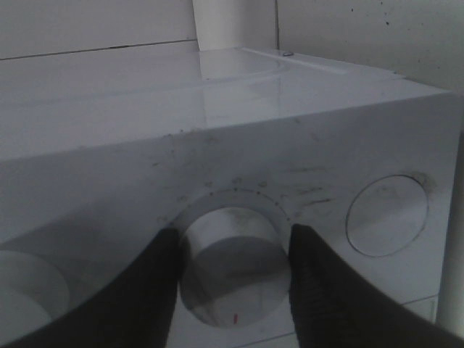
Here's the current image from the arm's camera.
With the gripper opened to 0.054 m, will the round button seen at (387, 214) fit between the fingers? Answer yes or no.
Yes.

